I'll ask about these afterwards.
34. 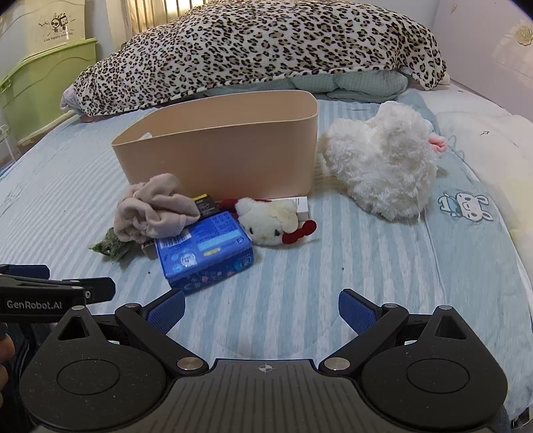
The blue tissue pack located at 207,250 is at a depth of 239 millimeters.
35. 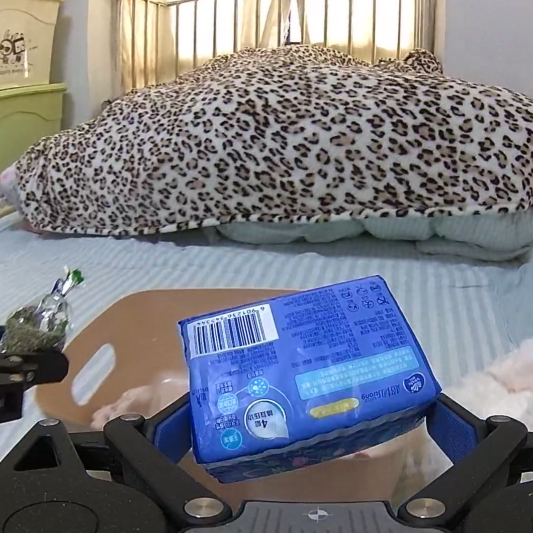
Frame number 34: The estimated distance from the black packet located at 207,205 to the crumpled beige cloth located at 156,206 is 71 millimeters.
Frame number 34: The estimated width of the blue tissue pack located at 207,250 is 91 millimeters.
